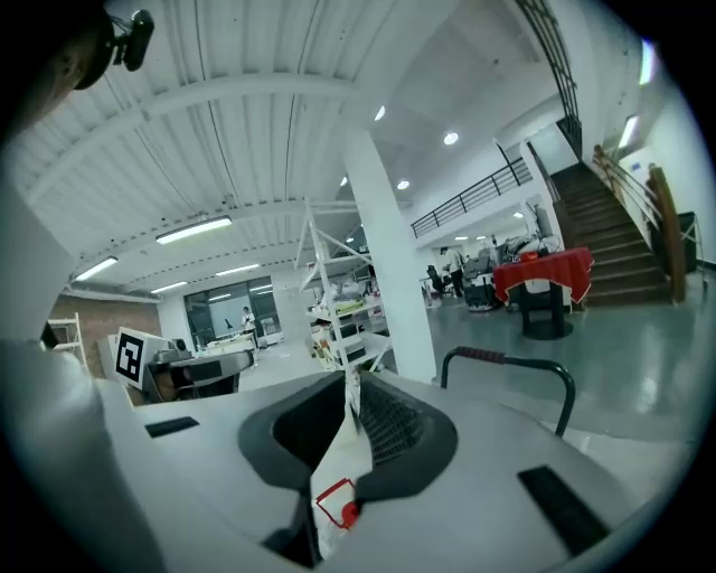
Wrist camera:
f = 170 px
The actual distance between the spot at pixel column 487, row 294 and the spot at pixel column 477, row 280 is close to 0.30 m.
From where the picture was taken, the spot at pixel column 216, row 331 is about 4.83 m away.
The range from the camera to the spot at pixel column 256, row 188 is 1.96 m.
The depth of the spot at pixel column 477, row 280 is 2.50 m.
